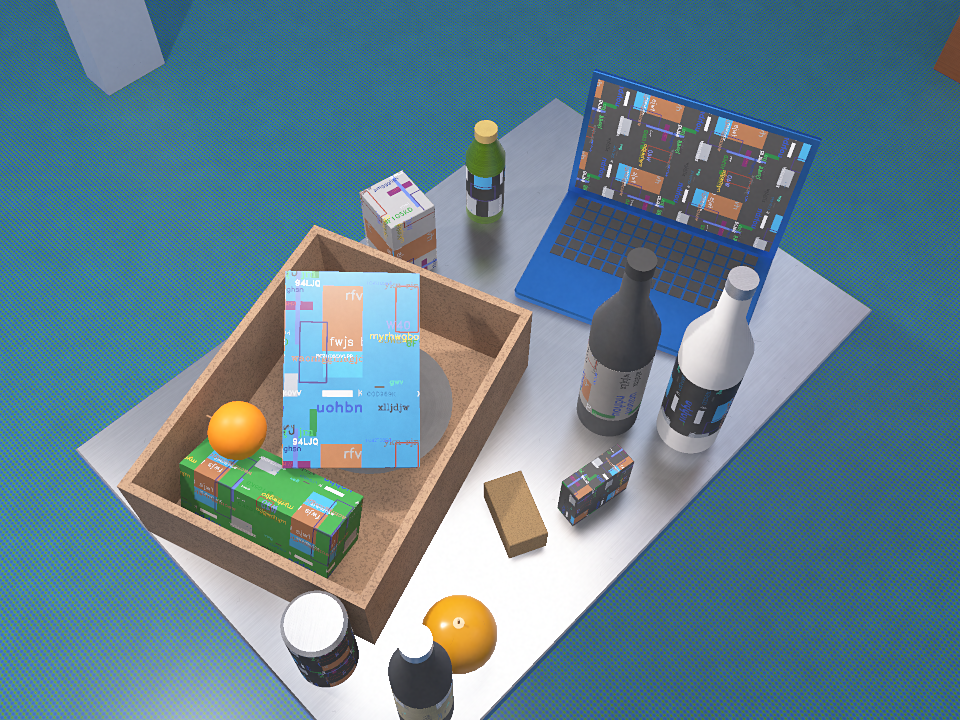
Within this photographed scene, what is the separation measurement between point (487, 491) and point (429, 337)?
249 millimetres

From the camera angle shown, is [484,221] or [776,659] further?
[776,659]

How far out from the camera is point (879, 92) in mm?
2738

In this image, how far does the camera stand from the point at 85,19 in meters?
2.506

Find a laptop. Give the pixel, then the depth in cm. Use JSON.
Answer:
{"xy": [666, 203], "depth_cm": 135.9}

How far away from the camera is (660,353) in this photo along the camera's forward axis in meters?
1.275

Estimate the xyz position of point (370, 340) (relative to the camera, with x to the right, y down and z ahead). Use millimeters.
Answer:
(-124, -22, 1113)

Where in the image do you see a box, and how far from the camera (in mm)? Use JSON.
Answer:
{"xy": [273, 505], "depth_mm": 1056}

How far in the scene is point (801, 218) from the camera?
98.00 inches

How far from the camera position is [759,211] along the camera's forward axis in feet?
4.298

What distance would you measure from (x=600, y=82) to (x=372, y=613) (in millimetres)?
736

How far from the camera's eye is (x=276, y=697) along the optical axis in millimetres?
1847

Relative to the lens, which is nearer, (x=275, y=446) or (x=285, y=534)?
(x=285, y=534)

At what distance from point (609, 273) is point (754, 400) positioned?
0.839 ft

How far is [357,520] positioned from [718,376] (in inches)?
16.78

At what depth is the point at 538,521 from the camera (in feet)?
3.630

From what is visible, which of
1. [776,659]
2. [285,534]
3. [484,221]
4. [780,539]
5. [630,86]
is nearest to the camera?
[285,534]

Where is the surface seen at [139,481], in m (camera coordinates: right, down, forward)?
(-0.365, 0.130, 1.056)

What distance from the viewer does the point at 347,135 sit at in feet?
8.643
